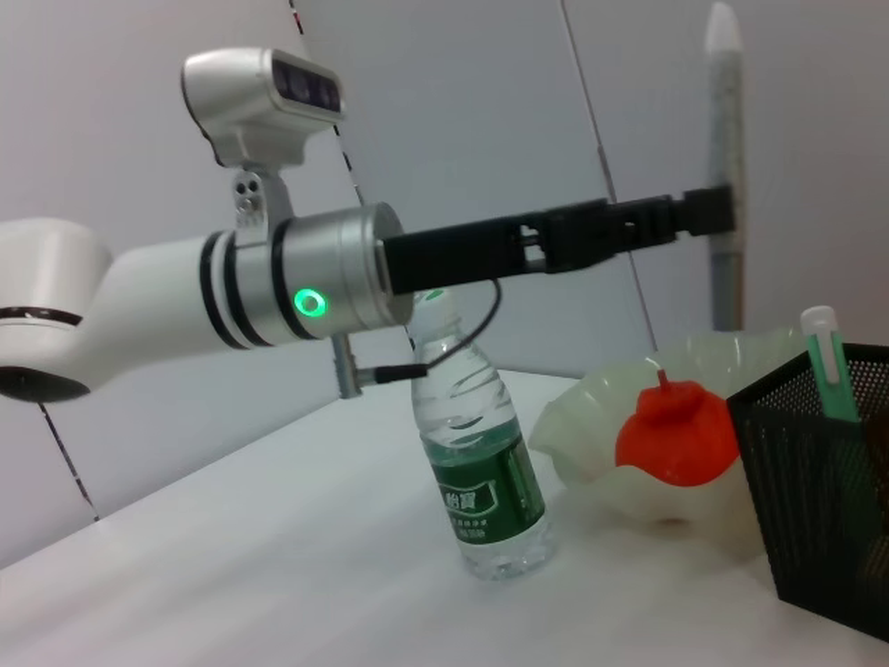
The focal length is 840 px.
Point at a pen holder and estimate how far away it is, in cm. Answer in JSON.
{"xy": [834, 502], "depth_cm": 36.3}
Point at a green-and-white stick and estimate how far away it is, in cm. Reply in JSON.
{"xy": [829, 364], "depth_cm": 40.7}
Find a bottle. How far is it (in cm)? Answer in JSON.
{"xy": [479, 466], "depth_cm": 49.0}
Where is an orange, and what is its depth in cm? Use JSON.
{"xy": [677, 424], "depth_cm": 51.9}
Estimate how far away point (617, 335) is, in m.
0.747
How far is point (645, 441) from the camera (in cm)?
52.1
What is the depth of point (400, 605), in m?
0.531
